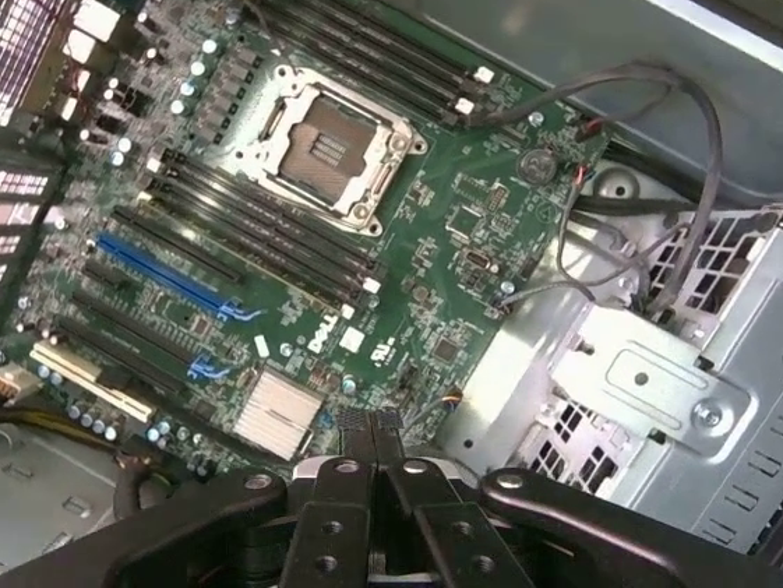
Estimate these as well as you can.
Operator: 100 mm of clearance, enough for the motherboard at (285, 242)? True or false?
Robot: false
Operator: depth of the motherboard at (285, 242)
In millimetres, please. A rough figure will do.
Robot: approx. 339 mm
